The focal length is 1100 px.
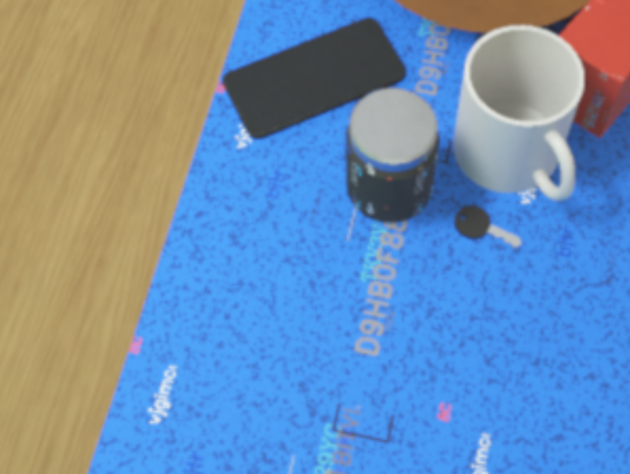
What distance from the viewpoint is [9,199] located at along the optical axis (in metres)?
1.923

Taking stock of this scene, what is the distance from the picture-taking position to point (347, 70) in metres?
0.897

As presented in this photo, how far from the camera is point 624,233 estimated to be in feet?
2.745

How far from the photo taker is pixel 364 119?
0.773 m

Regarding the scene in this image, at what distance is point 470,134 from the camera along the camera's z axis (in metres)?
0.811

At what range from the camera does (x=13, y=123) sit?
1.988m

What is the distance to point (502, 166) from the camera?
81.8 centimetres

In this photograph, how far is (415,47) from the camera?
91.5 centimetres

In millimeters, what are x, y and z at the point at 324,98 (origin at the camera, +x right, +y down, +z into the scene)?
(8, -112, 887)

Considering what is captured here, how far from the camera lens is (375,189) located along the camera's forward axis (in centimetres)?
79.4

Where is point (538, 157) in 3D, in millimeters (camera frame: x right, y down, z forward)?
(166, -59, 808)
